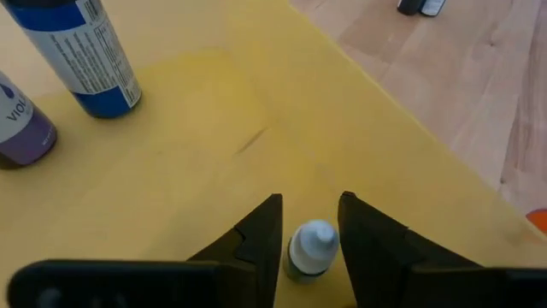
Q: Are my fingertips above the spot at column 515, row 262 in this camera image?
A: yes
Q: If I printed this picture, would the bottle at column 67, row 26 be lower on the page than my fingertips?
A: no
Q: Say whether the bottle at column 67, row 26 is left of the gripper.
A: yes
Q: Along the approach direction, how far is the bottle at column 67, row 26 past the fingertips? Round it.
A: approx. 0.03m
